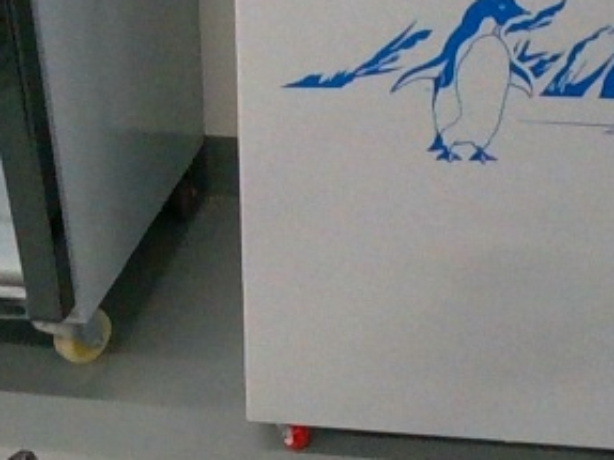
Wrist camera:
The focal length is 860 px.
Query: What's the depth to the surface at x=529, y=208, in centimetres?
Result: 68.0
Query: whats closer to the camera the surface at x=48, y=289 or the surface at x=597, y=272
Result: surface at x=597, y=272
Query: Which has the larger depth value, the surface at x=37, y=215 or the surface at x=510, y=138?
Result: surface at x=37, y=215
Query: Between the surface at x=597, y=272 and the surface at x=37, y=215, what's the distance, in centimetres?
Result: 48.7
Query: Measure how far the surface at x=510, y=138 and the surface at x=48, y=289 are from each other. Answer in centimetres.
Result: 44.9
